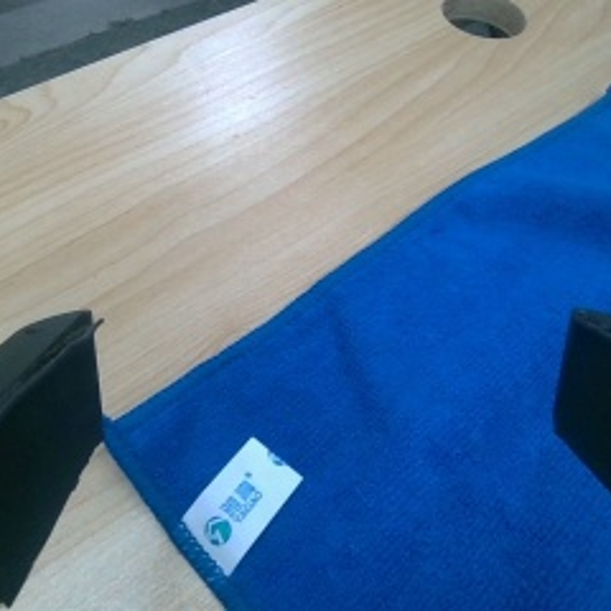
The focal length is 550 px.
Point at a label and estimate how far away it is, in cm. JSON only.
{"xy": [235, 507], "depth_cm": 16.3}
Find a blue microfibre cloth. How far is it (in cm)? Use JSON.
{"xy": [449, 512], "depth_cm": 16.6}
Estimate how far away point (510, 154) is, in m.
0.26
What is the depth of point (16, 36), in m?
1.25
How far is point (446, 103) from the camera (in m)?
0.28
